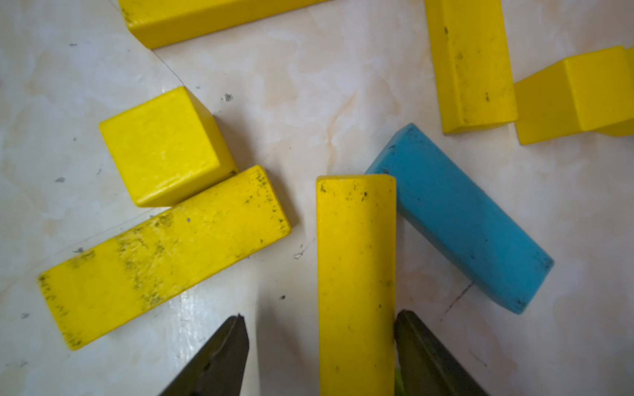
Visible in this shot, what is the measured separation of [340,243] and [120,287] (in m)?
0.085

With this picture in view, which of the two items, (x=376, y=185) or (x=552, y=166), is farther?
(x=552, y=166)

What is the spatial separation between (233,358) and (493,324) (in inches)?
4.90

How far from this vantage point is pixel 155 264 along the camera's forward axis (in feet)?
0.316

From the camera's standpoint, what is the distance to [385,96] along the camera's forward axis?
120 mm

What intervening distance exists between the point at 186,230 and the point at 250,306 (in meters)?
0.043

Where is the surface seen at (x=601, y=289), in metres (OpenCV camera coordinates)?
(0.153, 0.046, 0.131)

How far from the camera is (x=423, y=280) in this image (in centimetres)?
12.2

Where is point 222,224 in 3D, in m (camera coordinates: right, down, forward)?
(-0.038, 0.009, 0.099)

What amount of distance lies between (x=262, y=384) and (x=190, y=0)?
0.156 m

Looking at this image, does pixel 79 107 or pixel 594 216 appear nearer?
pixel 79 107

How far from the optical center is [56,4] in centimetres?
10.7

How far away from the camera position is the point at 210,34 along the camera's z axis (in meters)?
0.113

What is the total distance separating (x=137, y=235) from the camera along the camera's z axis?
0.315 feet

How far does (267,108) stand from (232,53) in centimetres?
2.9

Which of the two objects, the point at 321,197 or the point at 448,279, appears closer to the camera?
the point at 321,197

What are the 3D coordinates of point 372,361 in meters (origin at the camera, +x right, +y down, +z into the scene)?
(0.022, 0.060, 0.099)

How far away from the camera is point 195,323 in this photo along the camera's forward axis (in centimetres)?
11.2

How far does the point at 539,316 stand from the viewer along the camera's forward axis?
0.128 meters

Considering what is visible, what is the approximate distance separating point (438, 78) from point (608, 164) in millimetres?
108

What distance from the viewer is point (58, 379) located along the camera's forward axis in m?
0.107
